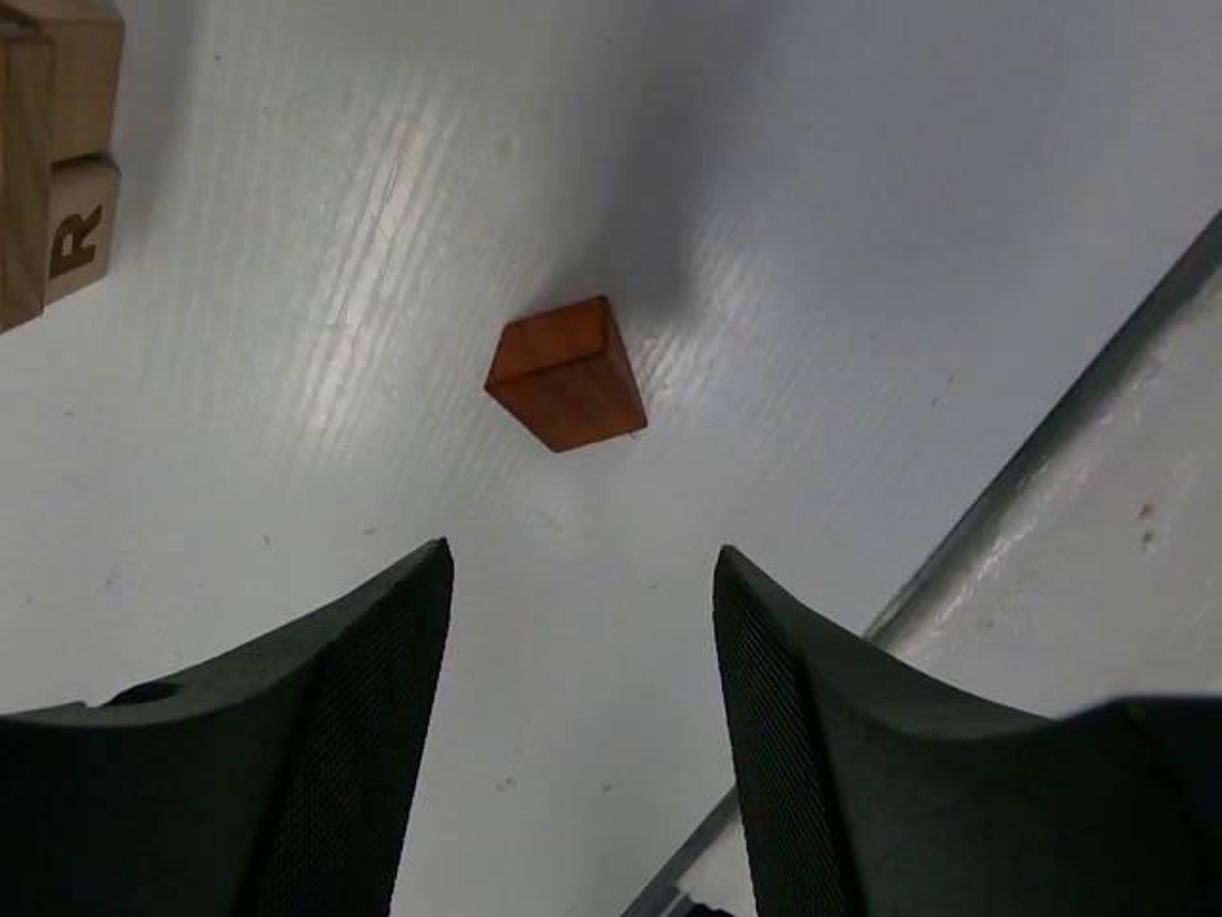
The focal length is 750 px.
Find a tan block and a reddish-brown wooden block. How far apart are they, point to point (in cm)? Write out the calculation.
Tan block: at (86, 182), depth ≈ 17.0 cm
Reddish-brown wooden block: at (562, 371), depth ≈ 16.7 cm
Difference across the image ≈ 11.8 cm
Depth difference = 17.0 − 16.7 = 0.3 cm
Distance = √(difference across the image² + depth difference²) = √(11.8² + 0.3²) = 11.8 cm
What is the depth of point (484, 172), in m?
0.182
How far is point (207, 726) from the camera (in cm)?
6.1
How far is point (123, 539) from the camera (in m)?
0.237
